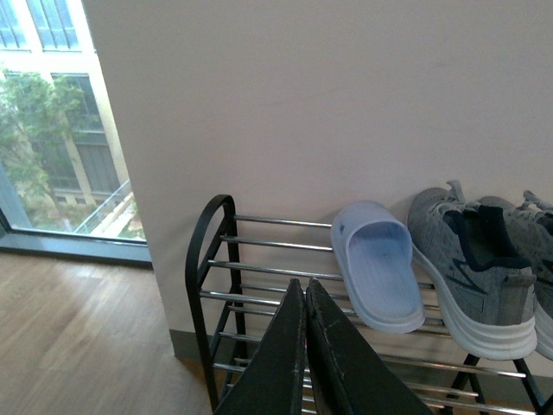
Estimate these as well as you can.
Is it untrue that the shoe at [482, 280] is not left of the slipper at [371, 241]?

no

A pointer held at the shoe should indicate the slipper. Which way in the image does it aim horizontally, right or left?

left

